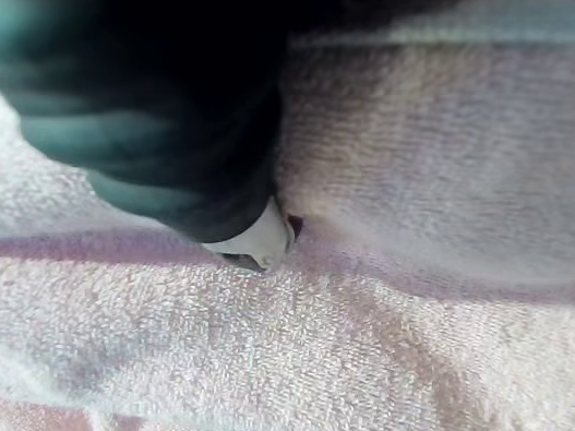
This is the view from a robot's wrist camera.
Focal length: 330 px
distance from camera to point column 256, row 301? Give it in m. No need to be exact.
0.10 metres

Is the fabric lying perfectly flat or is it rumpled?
It's rumpled, with soft folds and creases.

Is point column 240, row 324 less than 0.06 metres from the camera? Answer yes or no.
No

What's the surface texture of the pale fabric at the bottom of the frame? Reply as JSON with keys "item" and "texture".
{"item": "pale fabric", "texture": "fuzzy, looped pile like terry cloth"}

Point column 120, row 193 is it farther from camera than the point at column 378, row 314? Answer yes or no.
No

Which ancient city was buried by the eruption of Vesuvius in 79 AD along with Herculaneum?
Pompeii was buried along with Herculaneum.

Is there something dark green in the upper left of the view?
Yes, there is.

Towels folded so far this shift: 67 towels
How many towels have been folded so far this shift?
67 towels

